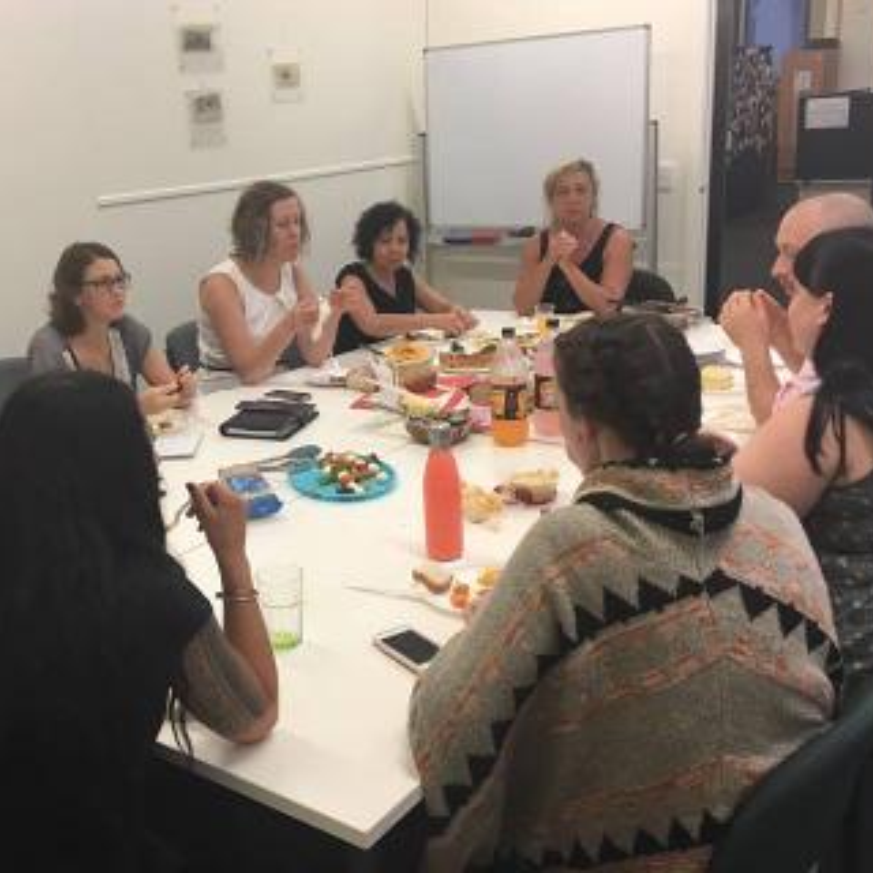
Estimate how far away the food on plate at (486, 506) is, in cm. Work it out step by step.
Edges: (462, 503), (505, 503)
True size ≈ 8.4 cm
Size in the image = 505 - 462 = 43 px
Focal length ≈ 1080 px
Depth = focal length · true size / size in the image = 1080 · 8.4 / 43 = 211.0 cm
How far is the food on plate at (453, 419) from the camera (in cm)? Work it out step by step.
Edges: (406, 431), (471, 422)
True size ≈ 15.8 cm
Size in the image = √((471 - 406)² + (431 - 422)²) = 66 px
Depth = focal length · true size / size in the image = 1080 · 15.8 / 66 = 258.5 cm
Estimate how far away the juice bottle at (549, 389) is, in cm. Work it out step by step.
Edges: (545, 328), (550, 437)
True size ≈ 26.2 cm
Size in the image = √((550 - 545)² + (437 - 328)²) = 109 px
Depth = focal length · true size / size in the image = 1080 · 26.2 / 109 = 259.6 cm
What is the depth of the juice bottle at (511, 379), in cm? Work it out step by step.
Edges: (509, 326), (509, 446)
True size ≈ 28.4 cm
Size in the image = 446 - 326 = 120 px
Depth = focal length · true size / size in the image = 1080 · 28.4 / 120 = 255.6 cm
